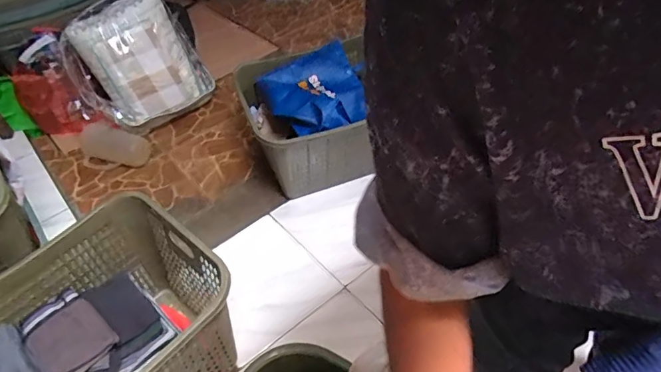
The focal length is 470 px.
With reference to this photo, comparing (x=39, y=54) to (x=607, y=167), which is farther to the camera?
(x=39, y=54)

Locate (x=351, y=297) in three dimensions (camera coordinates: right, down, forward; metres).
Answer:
(0.057, 0.304, 1.275)

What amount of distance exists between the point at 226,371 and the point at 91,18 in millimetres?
1355

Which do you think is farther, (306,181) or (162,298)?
(306,181)

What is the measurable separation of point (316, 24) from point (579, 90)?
7.675 feet

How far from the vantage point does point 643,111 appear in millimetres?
213

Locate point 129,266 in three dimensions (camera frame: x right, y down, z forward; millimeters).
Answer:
(-506, 203, 1176)

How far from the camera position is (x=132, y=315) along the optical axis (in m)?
0.93

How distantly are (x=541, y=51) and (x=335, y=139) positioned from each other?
1.22 metres

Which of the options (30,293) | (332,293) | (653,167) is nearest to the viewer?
(653,167)

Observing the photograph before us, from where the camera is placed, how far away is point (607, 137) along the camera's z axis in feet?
0.75

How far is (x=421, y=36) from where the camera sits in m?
0.22

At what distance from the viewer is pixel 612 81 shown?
207mm

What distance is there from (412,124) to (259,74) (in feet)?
4.58

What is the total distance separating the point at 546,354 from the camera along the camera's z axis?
0.60 meters

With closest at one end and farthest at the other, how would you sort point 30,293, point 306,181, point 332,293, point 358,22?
point 30,293, point 332,293, point 306,181, point 358,22

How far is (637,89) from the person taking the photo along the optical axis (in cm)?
20.7

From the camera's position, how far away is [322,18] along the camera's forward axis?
7.978ft

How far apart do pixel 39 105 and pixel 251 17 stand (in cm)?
104.1

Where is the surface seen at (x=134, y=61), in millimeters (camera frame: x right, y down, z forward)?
(-727, -463, 1736)

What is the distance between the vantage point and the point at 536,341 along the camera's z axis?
58.6 centimetres

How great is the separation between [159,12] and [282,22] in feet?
2.61
